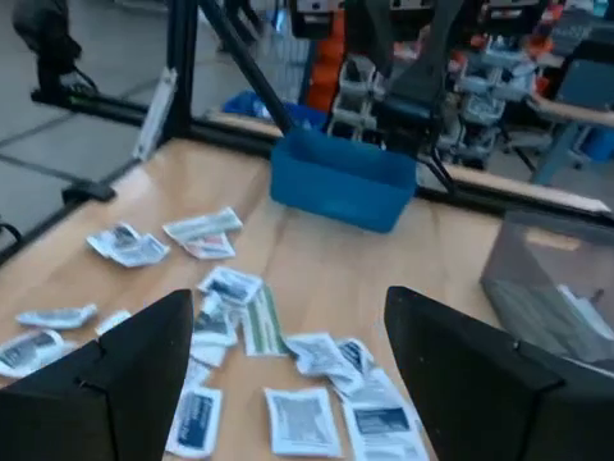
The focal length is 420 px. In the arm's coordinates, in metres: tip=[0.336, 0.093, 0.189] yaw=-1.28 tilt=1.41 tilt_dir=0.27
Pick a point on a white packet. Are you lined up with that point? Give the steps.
White packet: at (303, 428)
Where the gripper would land if it went straight down: below the picture
Error right in the picture ~ 0.051 m
Error up in the picture ~ 0.096 m
Picture right, in the arm's axes = (cos(yaw), sin(yaw)) = (cos(-1.28), sin(-1.28)) = (0.287, -0.958)
Picture up, in the arm's axes = (-sin(yaw), cos(yaw)) = (0.958, 0.287)
Move = error right * picture right + error up * picture up = 0.051 * (0.287, -0.958) + 0.096 * (0.958, 0.287) = (0.107, -0.021) m
Goal = tip + move = (0.336, 0.093) + (0.107, -0.021) = (0.443, 0.072) m
Length of the move = sqrt(0.107**2 + (-0.021)**2) = 0.109 m
Lined up (within 0.02 m)? 0.109 >= 0.02, so no
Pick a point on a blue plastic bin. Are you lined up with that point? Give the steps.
Blue plastic bin: at (343, 179)
Where the gripper would land if it went straight down: below the picture
Error right in the picture ~ 0.121 m
Error up in the picture ~ 0.386 m
Picture right, in the arm's axes = (cos(yaw), sin(yaw)) = (cos(-1.28), sin(-1.28)) = (0.287, -0.958)
Picture up, in the arm's axes = (-sin(yaw), cos(yaw)) = (0.958, 0.287)
Move = error right * picture right + error up * picture up = 0.121 * (0.287, -0.958) + 0.386 * (0.958, 0.287) = (0.405, -0.005) m
Goal = tip + move = (0.336, 0.093) + (0.405, -0.005) = (0.741, 0.088) m
Length of the move = sqrt(0.405**2 + (-0.005)**2) = 0.405 m
Lined up (within 0.02 m)? 0.405 >= 0.02, so no
